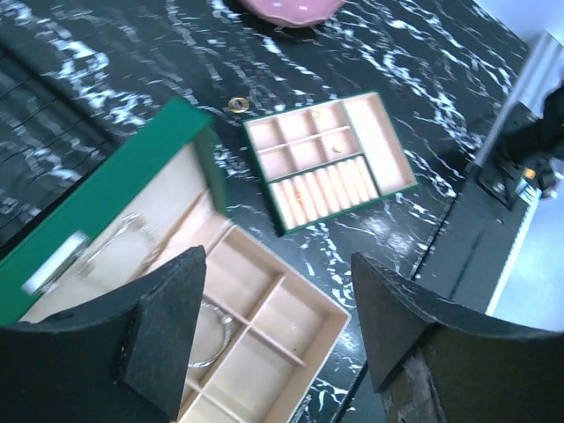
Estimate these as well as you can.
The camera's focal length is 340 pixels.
- For my lab report, what is the width of the small green box near (328, 159)? Round it.
- 6 in
- How far off is the black rack near (54, 144) from whoever took this picture? Round it.
- 15 in
